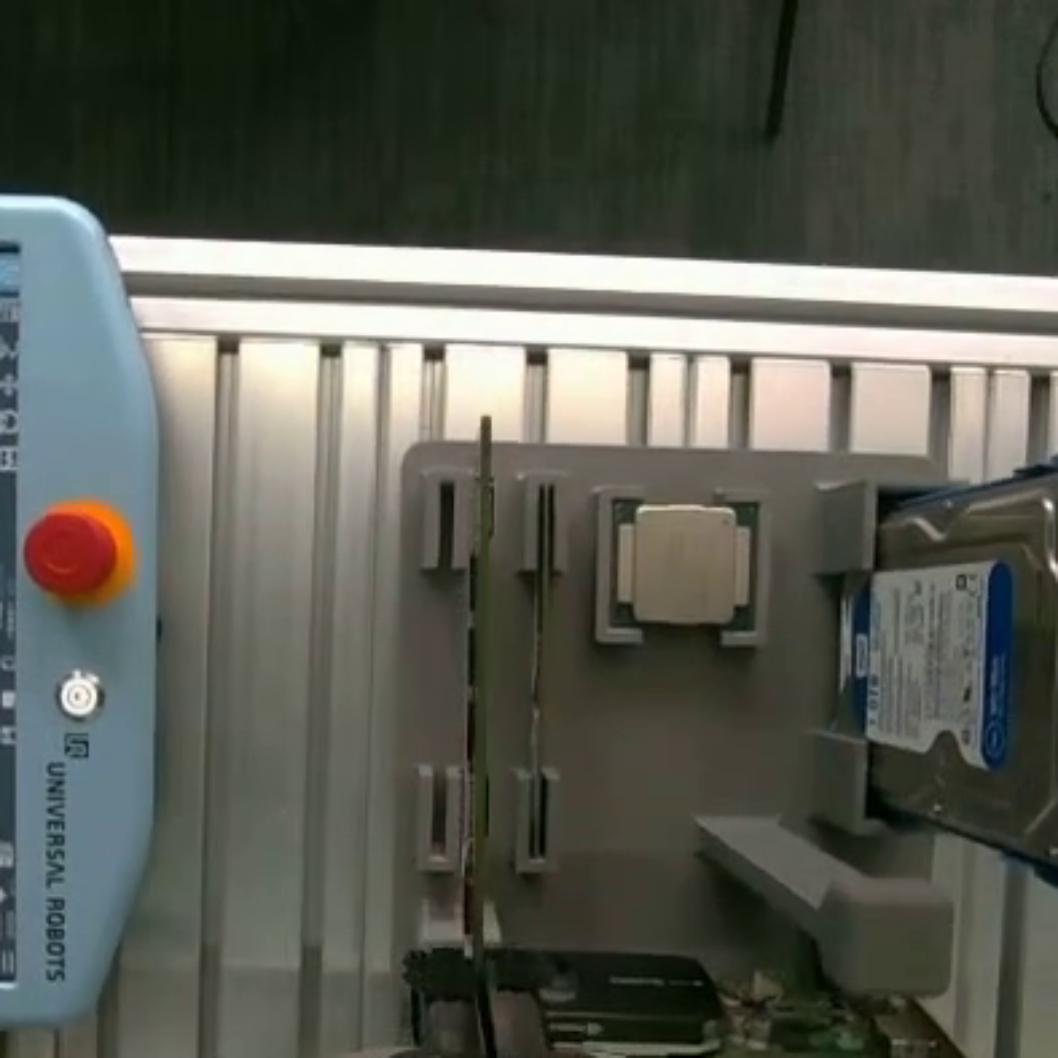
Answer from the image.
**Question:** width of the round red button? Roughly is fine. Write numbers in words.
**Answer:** thirty millimetres

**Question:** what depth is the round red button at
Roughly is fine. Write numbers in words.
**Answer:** three hundred fifty millimetres

